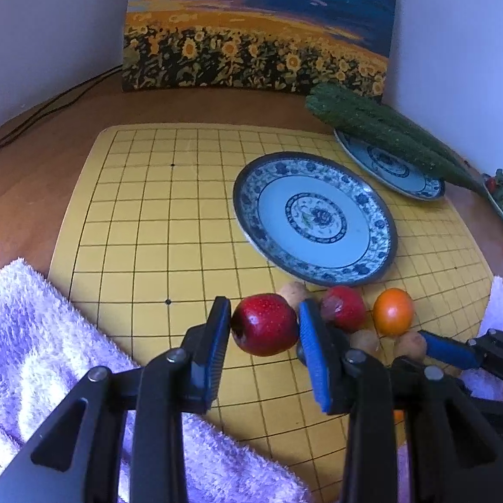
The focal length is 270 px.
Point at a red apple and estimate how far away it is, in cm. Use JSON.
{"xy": [262, 323], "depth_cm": 11.4}
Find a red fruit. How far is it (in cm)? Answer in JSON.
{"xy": [342, 307], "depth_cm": 15.0}
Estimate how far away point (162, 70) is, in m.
0.322
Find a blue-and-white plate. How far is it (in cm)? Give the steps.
Location: (303, 210)
Edges: (242, 169), (387, 268)
Apparent size = √((387 - 242)² + (268 - 169)²) = 176 px
True size ≈ 14.5 cm
Distance from the camera = focal length × true size / apparent size = 270 × 14.5 / 176 = 22.2 cm
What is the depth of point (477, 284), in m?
0.228
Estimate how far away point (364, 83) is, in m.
0.436
